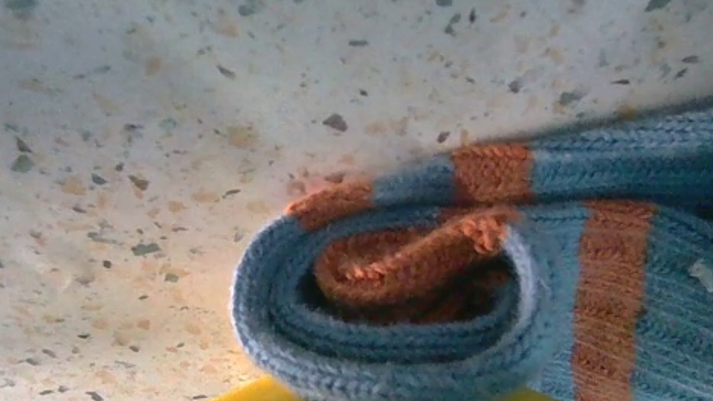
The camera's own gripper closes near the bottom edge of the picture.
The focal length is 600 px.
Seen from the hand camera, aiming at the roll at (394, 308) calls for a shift up.
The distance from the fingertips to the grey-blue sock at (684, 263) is 0.047 metres.
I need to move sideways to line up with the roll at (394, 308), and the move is 0.001 metres to the right.
